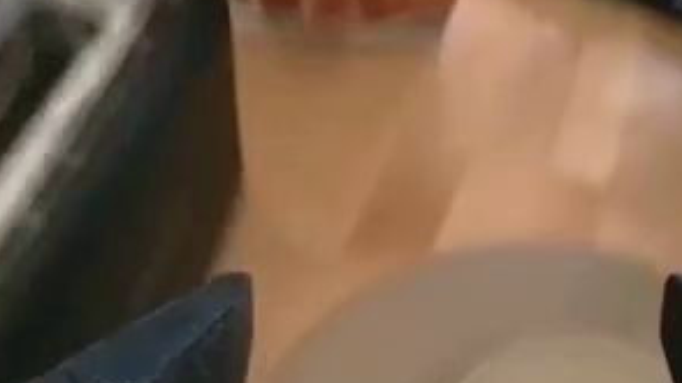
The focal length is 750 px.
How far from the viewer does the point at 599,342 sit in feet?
1.380

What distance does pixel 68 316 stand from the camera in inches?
10.11

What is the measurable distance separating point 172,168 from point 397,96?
0.236 meters

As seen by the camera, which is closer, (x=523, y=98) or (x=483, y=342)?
(x=483, y=342)

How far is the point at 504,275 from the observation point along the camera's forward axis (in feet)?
1.452

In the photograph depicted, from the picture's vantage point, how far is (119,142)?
0.875 feet

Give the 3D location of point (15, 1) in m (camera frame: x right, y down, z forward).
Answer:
(-0.120, -0.071, 0.282)

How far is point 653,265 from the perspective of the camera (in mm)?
457

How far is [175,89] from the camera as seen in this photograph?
290 millimetres

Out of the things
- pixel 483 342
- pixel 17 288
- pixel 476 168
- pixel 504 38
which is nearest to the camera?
pixel 17 288

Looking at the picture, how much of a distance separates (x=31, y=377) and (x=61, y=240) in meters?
0.044

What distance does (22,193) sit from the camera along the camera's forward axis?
24.3cm

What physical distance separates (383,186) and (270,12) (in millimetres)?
135

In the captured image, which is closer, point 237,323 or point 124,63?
point 237,323

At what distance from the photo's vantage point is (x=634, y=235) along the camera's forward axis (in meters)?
0.470

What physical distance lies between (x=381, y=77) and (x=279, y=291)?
6.90 inches

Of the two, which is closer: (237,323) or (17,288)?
(237,323)

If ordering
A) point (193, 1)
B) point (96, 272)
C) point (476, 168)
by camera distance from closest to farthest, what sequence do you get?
1. point (96, 272)
2. point (193, 1)
3. point (476, 168)

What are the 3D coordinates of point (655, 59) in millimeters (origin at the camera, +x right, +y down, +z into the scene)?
(241, -101, 558)

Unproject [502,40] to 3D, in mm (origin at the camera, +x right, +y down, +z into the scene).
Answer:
(121, -113, 551)

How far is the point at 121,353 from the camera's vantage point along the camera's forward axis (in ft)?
0.259

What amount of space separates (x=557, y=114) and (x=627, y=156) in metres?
0.055

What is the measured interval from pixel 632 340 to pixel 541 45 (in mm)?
233
